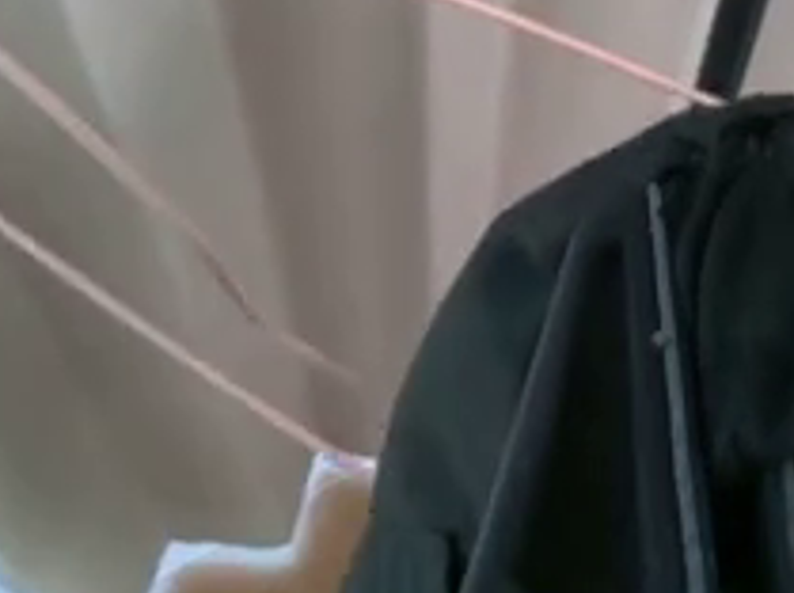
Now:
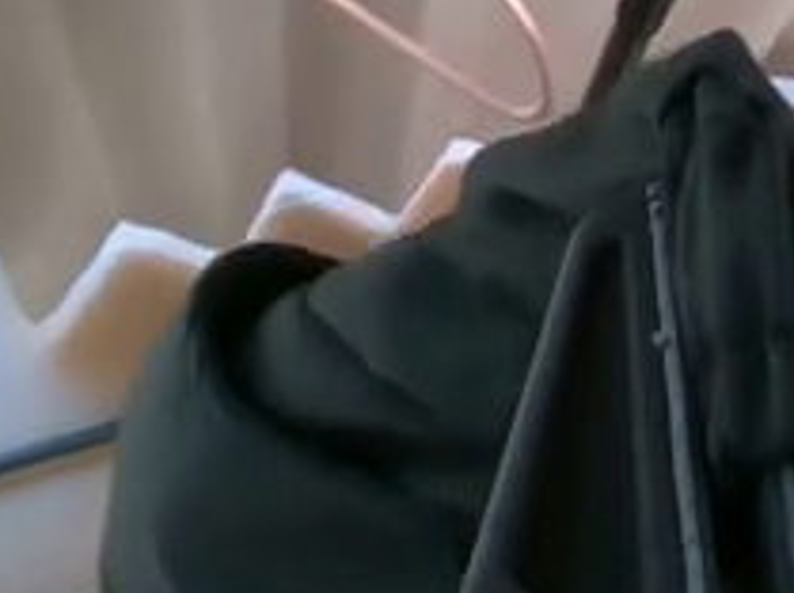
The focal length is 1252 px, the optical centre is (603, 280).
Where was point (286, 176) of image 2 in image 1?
[322, 457]
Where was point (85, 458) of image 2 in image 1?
out of view
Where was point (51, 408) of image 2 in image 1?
out of view
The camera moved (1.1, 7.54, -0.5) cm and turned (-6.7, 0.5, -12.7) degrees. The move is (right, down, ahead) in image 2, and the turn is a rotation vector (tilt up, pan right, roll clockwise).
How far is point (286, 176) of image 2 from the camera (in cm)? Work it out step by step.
Same point in image 1: (322, 457)
Lens distortion: small
Without the rotation = (322, 457) rotated by (6.7, -0.5, 12.7) degrees = (297, 244)
Shift in y = 244 - 176 = 68 px
Pixels from centre = 244 - 280 = -36 px
Depth = (focal length * move down - pixels from centre * move ahead) / shift = (1252 * 7.54 - (-36) * (-0.5)) / 68 = (9440.08 - 18) / 68 = 9422.08 / 68 = 138.6 cm
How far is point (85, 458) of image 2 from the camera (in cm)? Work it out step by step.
Same point in image 1: out of view, so can't triangulate
Depth by eye ~ 125.1 cm
